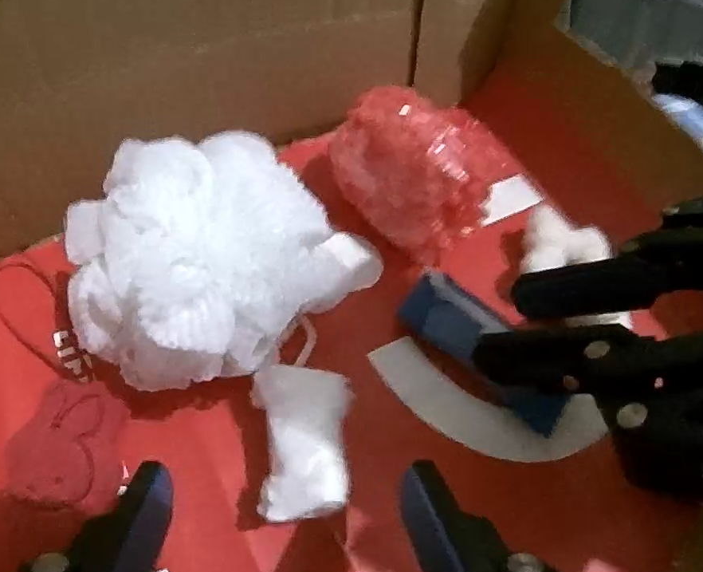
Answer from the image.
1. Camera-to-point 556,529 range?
5.9 inches
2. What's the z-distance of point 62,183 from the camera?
7.5 inches
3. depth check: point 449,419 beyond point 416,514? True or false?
true
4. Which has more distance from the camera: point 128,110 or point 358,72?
point 358,72
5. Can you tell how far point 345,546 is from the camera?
5.6 inches
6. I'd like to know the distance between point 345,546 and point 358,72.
8.4 inches
